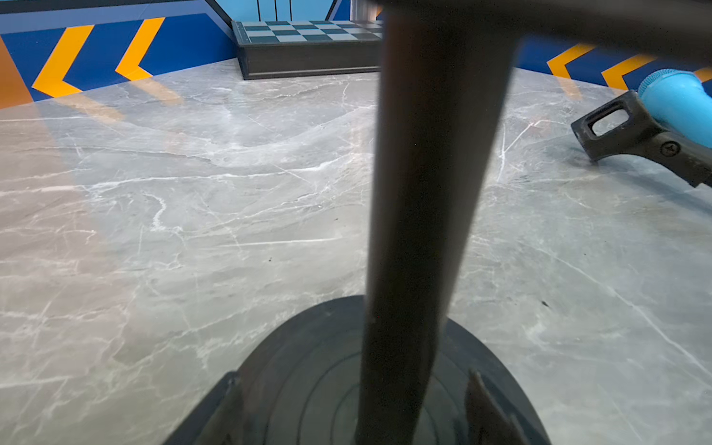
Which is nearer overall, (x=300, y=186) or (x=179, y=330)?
(x=179, y=330)

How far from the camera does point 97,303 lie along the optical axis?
5.98 inches

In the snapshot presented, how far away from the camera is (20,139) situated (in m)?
0.260

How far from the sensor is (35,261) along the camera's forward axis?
0.168 m

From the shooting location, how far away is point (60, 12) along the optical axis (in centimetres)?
33.3

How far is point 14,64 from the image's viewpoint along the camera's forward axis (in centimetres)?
32.4

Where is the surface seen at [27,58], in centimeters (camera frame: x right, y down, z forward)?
(-34.4, -16.2, 32.9)

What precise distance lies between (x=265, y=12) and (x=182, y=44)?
6.26 inches

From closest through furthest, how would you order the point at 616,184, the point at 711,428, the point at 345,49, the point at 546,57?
the point at 711,428
the point at 616,184
the point at 345,49
the point at 546,57

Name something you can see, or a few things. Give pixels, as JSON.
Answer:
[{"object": "pole", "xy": [424, 173]}]

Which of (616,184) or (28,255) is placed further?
(616,184)

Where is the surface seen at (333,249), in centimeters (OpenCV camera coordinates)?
(-1.3, 1.4, 18.5)

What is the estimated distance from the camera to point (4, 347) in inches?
5.31

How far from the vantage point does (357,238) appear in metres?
0.194

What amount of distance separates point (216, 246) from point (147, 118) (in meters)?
0.199

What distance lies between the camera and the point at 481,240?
0.647 ft

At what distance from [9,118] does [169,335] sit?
1.004 ft

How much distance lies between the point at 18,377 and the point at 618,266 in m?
0.289
